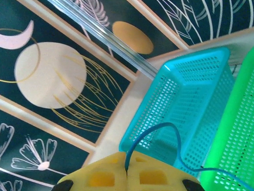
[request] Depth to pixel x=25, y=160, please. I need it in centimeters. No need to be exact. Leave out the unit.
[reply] 62
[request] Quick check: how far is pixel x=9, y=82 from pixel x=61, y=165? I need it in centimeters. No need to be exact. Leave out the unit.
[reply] 36
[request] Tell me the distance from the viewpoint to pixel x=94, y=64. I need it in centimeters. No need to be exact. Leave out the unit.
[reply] 72
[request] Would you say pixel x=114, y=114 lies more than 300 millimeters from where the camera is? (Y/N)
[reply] Y
